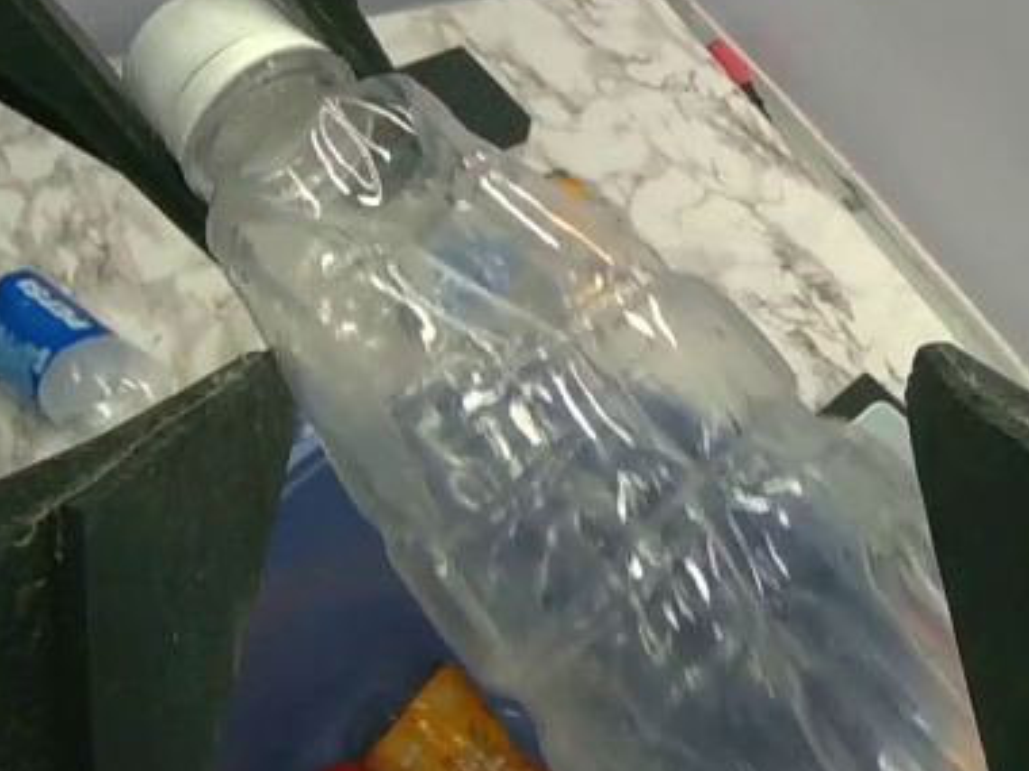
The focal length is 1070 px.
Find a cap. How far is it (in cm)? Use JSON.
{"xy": [209, 33], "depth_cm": 16.6}
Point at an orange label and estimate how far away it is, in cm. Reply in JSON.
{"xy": [450, 764], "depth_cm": 48.9}
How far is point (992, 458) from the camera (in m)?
0.111
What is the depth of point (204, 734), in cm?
11.2
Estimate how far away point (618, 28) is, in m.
0.995
